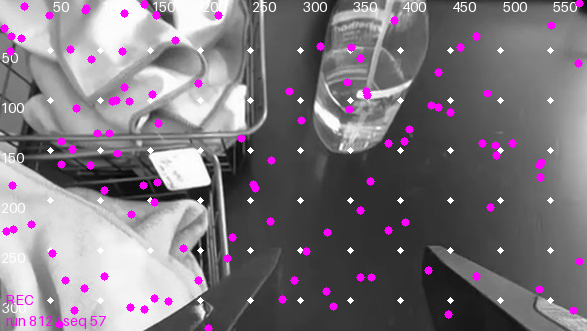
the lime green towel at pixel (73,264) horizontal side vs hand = left
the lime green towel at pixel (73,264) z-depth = 24.9 centimetres
